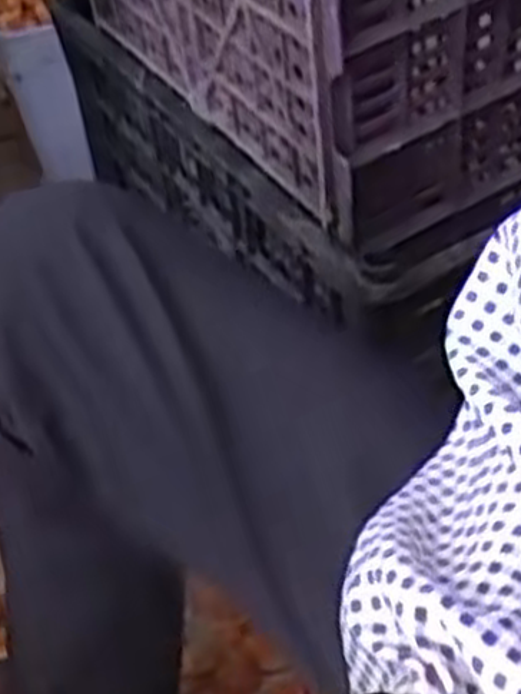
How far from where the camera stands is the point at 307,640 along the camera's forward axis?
22.75 inches

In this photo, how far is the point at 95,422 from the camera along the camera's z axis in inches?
20.65

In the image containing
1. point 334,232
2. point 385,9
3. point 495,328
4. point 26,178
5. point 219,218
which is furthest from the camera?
point 26,178

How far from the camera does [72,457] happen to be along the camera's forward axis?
20.67 inches

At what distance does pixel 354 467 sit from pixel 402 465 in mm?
28

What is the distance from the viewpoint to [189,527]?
0.551 m

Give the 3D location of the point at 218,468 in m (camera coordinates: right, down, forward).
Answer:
(-0.020, 0.059, 0.554)

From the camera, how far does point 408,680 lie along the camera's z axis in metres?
0.318

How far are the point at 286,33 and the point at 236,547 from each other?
301mm

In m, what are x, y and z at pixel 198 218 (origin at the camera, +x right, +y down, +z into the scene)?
(-0.053, -0.110, 0.949)

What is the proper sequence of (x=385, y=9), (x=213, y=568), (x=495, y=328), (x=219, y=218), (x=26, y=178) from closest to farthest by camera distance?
(x=495, y=328) < (x=213, y=568) < (x=385, y=9) < (x=219, y=218) < (x=26, y=178)

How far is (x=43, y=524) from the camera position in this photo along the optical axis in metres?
0.555

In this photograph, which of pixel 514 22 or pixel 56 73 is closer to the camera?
pixel 514 22

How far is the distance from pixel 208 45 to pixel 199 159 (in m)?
0.119

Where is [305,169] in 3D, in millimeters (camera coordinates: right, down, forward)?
(30, -118, 730)

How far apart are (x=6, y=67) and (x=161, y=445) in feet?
2.191

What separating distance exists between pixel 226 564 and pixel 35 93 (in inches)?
25.94

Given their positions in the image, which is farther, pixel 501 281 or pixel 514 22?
pixel 514 22

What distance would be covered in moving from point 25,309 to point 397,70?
29.7cm

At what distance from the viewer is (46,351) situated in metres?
0.510

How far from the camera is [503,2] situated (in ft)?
2.250

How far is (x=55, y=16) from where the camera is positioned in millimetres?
996

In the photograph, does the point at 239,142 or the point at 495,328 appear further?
the point at 239,142
